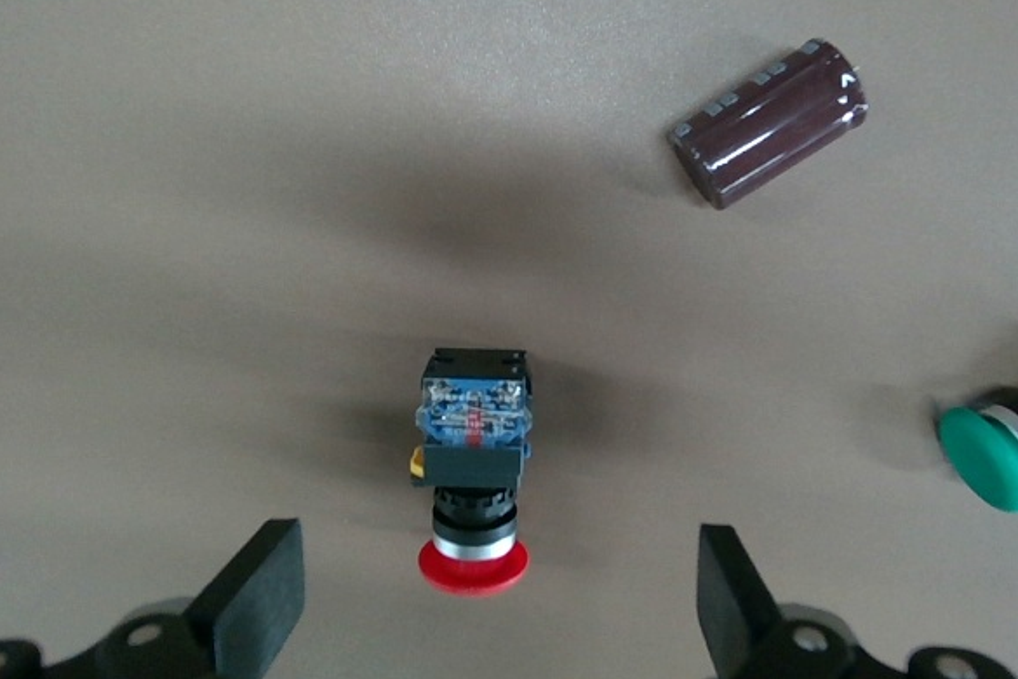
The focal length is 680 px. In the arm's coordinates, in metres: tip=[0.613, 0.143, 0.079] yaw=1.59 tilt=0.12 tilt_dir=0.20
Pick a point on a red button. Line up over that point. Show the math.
Red button: pixel (474, 474)
Where the gripper would land: (511, 441)
Offset right in the picture ≈ -0.012 m
Offset up in the picture ≈ -0.012 m
Picture right, in the arm's axes = (cos(yaw), sin(yaw)) = (cos(1.59), sin(1.59)) = (-0.019, 1.000)
Picture up, in the arm's axes = (-sin(yaw), cos(yaw)) = (-1.000, -0.019)
Move = offset right * picture right + offset up * picture up = -0.012 * (-0.019, 1.000) + (-0.012) * (-1.000, -0.019) = (0.012, -0.012) m
New position = tip + move = (0.613, 0.143) + (0.012, -0.012) = (0.625, 0.131) m
Distance to move = sqrt(0.012^2 + (-0.012)^2) = 0.017 m
Already lined up (within 0.02 m)? 0.017 < 0.02, so yes
